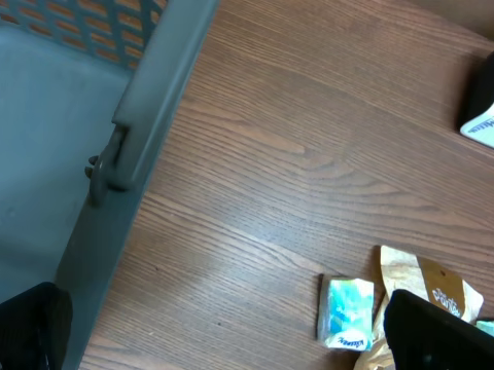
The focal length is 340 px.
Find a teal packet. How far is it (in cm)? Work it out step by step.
Pixel: (345, 293)
Edge pixels: (343, 347), (349, 280)
Size in the image = √((349 - 343)² + (347 - 280)²) = 67 px
Physical size ≈ 7.1 cm
Distance from the camera = focal length · physical size / size in the image = 340 · 7.1 / 67 = 36.0 cm
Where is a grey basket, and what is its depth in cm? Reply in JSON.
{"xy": [21, 71], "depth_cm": 34.8}
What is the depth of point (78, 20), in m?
0.298
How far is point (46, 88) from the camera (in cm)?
35.0
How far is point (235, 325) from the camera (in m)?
0.368
